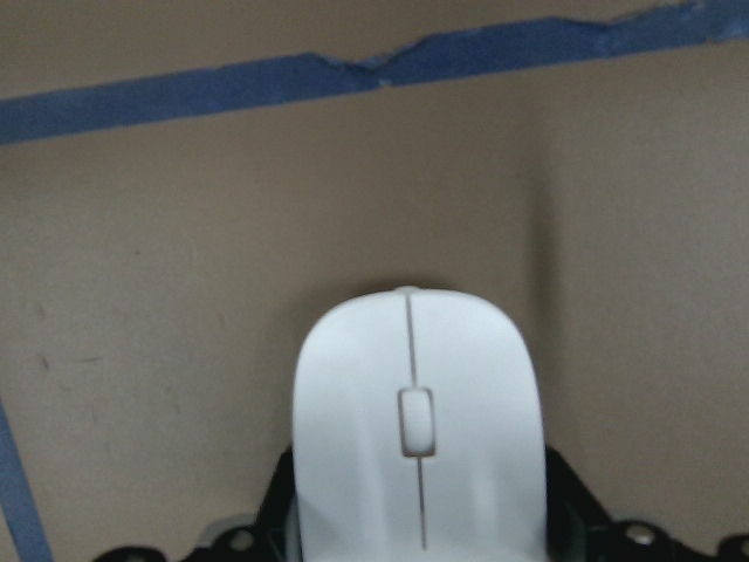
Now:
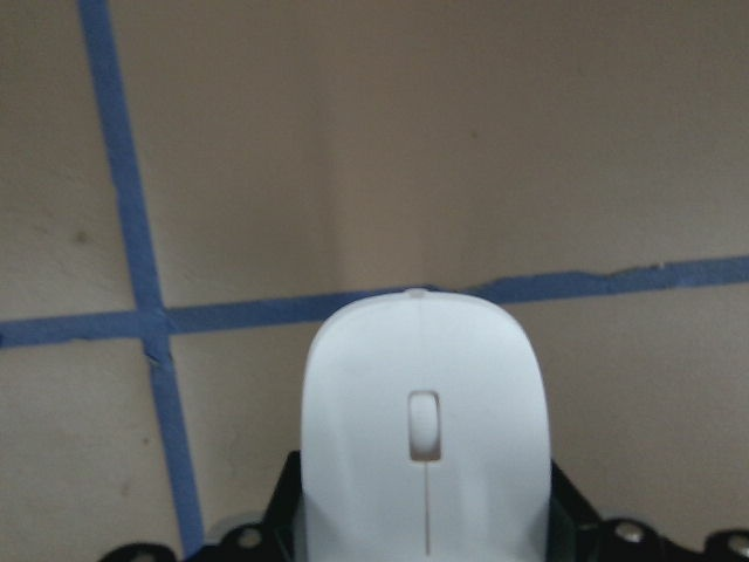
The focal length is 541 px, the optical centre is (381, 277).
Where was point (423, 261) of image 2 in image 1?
[296, 12]
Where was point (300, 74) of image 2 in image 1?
out of view
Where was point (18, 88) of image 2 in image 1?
out of view
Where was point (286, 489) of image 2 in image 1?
on the gripper
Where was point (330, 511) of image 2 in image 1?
moved
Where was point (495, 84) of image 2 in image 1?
out of view
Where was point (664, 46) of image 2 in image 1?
out of view
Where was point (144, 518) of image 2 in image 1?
out of view
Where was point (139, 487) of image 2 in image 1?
out of view
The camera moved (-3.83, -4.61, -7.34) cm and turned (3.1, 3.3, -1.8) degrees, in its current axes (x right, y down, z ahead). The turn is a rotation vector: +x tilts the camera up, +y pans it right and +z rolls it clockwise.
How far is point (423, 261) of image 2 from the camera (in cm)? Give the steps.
Match in image 1: (296, 12)
Lens distortion: small
Corrected for the turn = (296, 12) rotated by (-3.1, -3.3, 1.8) degrees = (274, 42)
Shift in y = 42 - 261 = -219 px
Pixels from centre = 42 - 277 = -235 px
Depth = (focal length * move down - pixels from centre * move ahead) / shift = (541 * (-4.61) - (-235) * (-7.34)) / (-219) = (-2494.01 - 1724.9) / (-219) = -4218.91 / (-219) = 19.3 cm
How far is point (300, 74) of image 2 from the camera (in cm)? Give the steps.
Match in image 1: out of view, so can't triangulate
Depth by eye: about 17.9 cm
